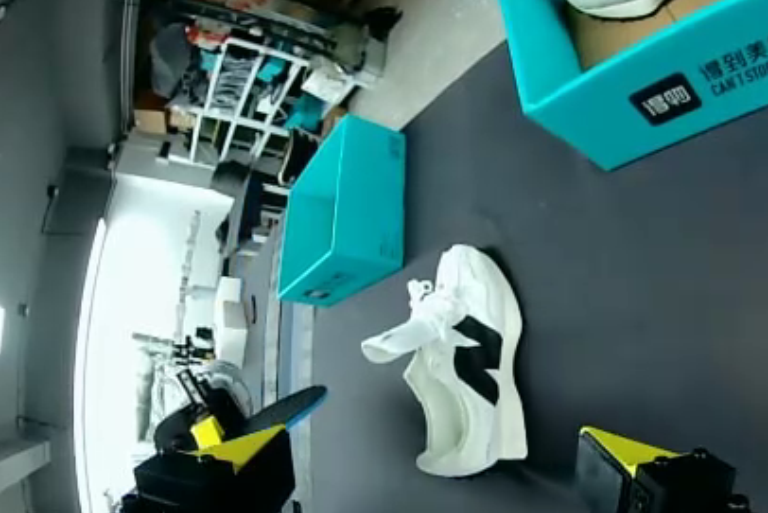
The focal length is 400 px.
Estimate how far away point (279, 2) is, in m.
2.556
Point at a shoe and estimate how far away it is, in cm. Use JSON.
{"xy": [458, 336], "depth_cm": 44.6}
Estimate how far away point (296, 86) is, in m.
3.354
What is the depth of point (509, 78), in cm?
54.7
